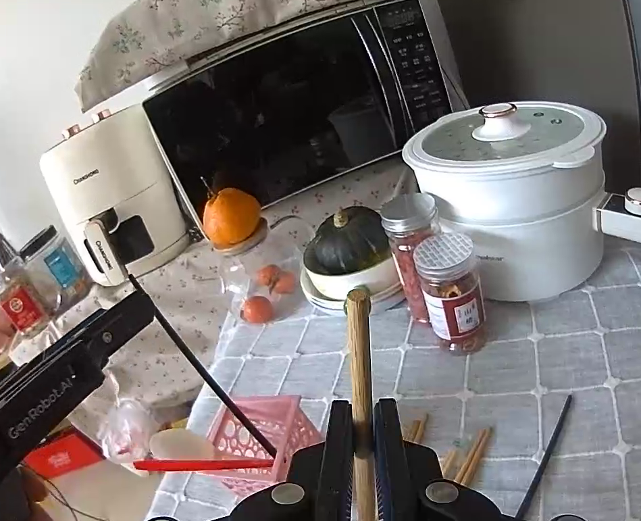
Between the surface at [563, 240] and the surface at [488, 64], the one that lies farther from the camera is the surface at [488, 64].
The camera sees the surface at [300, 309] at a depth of 22.8 in.
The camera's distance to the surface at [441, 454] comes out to 12.6 in.
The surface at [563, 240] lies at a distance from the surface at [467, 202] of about 4.2 in.
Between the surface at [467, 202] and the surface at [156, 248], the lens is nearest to the surface at [467, 202].
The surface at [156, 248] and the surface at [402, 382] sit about 19.6 in from each other.
